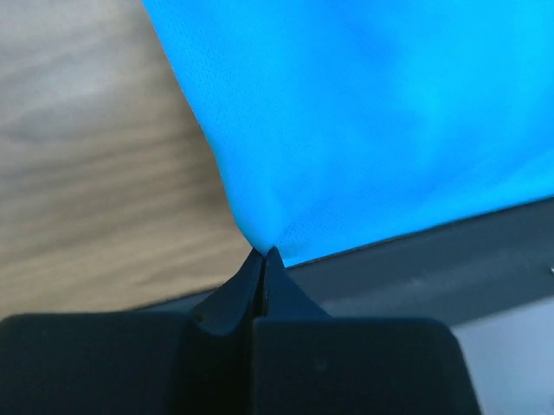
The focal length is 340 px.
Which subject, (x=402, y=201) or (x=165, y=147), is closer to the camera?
(x=165, y=147)

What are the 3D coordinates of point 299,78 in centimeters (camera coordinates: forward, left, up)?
(12.8, -0.7, 5.0)

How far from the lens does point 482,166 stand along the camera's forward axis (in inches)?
6.60

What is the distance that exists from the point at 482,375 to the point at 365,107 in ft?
1.09

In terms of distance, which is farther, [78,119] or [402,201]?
[402,201]

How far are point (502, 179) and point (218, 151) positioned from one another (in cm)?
14.8

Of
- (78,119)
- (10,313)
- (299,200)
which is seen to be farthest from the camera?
(10,313)

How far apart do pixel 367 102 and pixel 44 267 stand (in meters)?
0.17

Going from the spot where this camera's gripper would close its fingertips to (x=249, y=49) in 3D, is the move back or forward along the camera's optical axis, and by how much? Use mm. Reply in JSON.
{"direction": "back", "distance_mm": 32}

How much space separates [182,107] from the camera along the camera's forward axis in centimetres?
13.0

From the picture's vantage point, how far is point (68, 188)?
14.1 cm

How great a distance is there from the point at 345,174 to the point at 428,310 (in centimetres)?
16.3

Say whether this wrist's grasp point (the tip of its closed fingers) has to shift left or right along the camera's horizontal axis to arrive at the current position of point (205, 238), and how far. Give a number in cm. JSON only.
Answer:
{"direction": "left", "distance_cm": 3.1}

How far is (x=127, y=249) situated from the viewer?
0.547ft

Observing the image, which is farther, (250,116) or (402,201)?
(402,201)

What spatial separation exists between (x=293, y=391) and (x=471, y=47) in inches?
5.99

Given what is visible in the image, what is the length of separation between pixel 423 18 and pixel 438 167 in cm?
6.7

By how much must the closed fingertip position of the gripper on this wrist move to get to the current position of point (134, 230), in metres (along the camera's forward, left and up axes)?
(0.011, 0.062, 0.010)

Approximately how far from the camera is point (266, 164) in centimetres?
14.2

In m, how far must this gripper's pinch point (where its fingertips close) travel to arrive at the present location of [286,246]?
0.01

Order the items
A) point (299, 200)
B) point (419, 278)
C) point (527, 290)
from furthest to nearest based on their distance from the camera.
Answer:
point (527, 290), point (419, 278), point (299, 200)

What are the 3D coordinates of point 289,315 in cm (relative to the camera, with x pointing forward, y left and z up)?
(7.9, -0.2, -2.4)

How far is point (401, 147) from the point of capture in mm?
152

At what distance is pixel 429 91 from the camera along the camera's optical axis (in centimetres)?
14.0

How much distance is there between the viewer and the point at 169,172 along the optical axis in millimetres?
146

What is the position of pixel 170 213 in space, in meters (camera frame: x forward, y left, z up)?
(0.159, 0.051, -0.001)

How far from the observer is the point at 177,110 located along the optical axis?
0.427 feet
